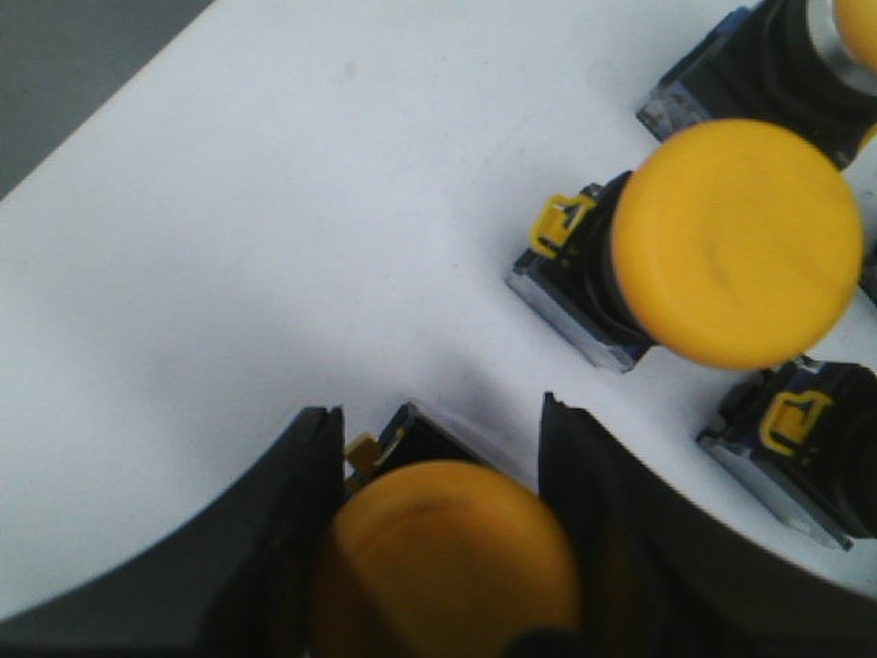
will need to grip the yellow button @ x=737, y=226, how wide is it 3.8 cm
How far back from the lens is the yellow button @ x=737, y=226? 10.0 cm
